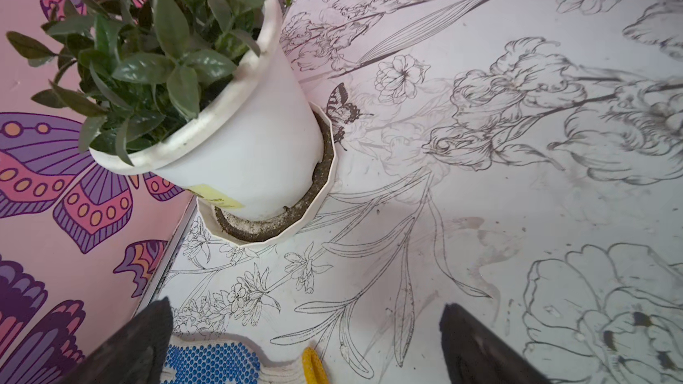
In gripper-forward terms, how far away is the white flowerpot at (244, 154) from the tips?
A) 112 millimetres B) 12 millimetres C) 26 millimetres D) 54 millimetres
A

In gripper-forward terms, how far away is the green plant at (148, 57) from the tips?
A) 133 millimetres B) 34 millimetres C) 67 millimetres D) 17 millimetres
C

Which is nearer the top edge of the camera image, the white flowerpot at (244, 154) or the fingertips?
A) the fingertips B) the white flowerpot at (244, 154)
B

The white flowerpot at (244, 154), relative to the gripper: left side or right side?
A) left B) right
A

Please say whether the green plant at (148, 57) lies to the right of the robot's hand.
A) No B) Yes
A

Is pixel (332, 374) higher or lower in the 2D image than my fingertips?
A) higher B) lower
B

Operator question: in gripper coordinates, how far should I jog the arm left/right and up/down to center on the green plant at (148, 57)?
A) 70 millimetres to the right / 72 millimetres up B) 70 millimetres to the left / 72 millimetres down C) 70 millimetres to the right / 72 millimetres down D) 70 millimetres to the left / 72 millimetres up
D

